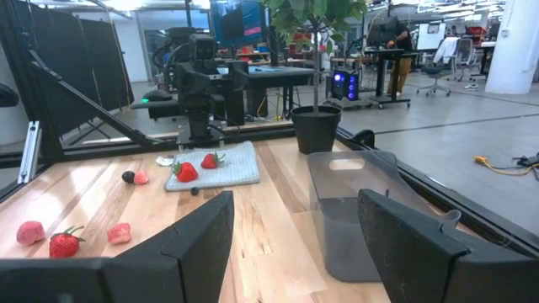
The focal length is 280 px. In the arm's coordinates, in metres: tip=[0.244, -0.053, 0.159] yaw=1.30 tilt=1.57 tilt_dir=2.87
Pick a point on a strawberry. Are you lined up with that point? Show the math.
Strawberry: at (62, 245)
Going straight down, the gripper lands: below the picture
Gap right in the picture ≈ -0.272 m
Gap up in the picture ≈ 0.183 m
Picture right, in the arm's axes = (cos(yaw), sin(yaw)) = (cos(1.30), sin(1.30)) = (0.267, 0.964)
Picture up, in the arm's axes = (-sin(yaw), cos(yaw)) = (-0.964, 0.267)
Move = gap right · picture right + gap up · picture up = -0.272 · (0.267, 0.964) + 0.183 · (-0.964, 0.267) = (-0.249, -0.213) m
New position = tip + move = (0.244, -0.053) + (-0.249, -0.213) = (-0.005, -0.266) m
Length of the move = √((-0.249)² + (-0.213)²) = 0.328 m
Lined up (within 0.02 m)? 0.328 ≥ 0.02, so no
